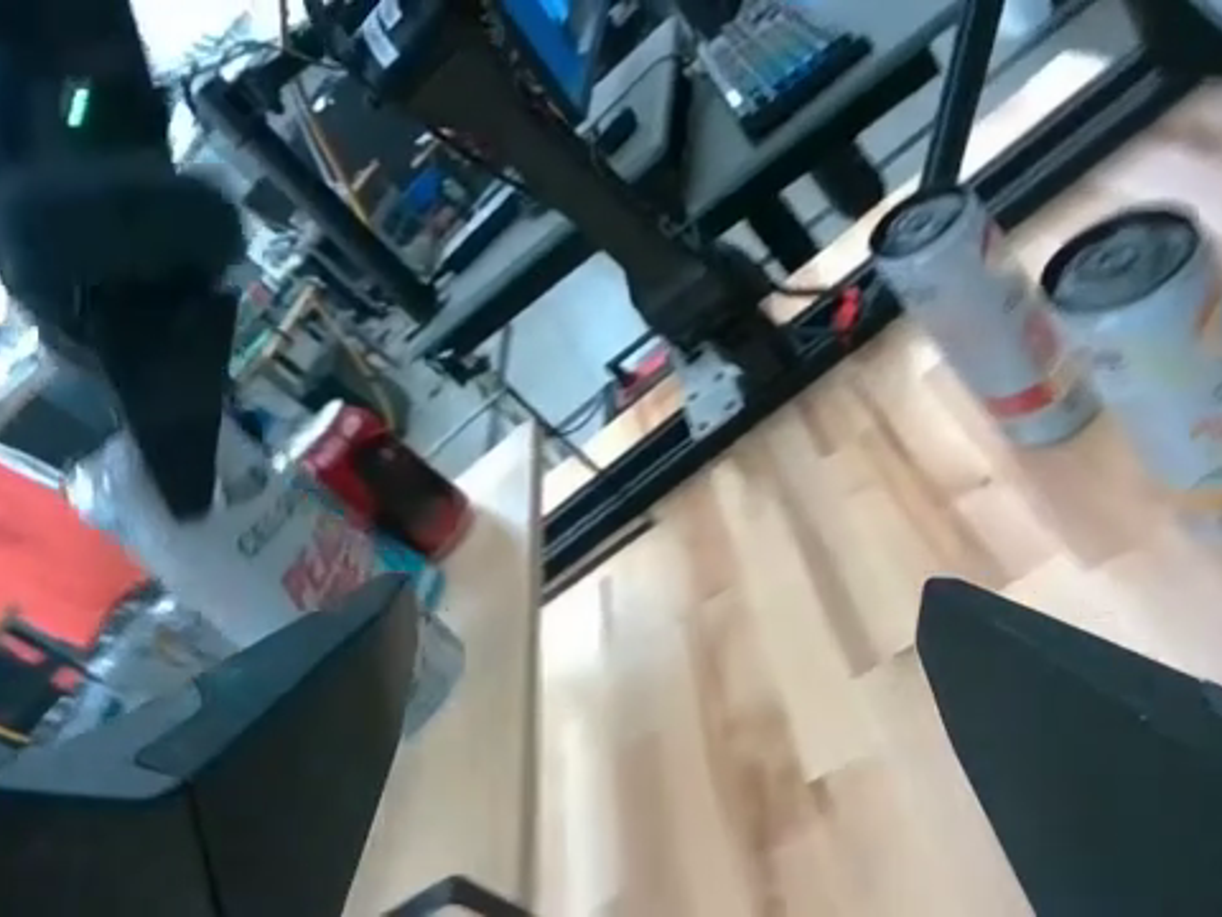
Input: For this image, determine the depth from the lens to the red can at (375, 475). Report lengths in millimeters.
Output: It's roughly 556 mm from the lens.
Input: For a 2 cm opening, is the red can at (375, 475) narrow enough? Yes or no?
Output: No
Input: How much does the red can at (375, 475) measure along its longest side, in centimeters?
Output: About 12.7 cm.
